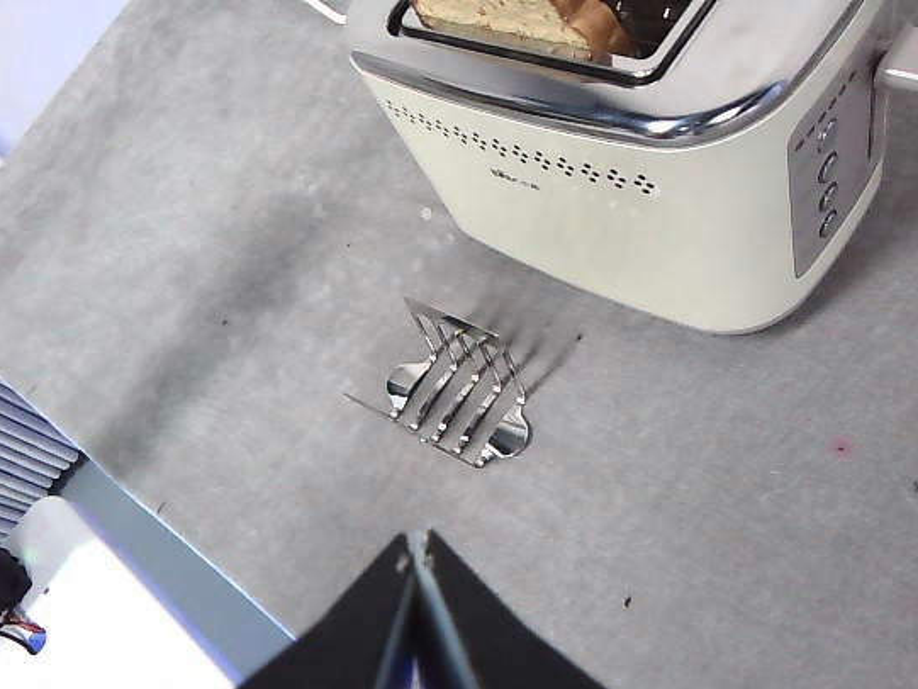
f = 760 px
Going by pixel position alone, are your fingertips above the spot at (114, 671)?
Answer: Yes.
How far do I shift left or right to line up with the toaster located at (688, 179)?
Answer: 0.11m to the right, approximately.
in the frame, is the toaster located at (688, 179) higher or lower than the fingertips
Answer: The toaster located at (688, 179) is higher in the frame.
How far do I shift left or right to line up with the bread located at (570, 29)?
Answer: 0.06m to the right, approximately.
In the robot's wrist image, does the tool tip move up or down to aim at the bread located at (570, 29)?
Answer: Needs to go up.
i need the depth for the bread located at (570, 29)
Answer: I'd estimate 0.32m.
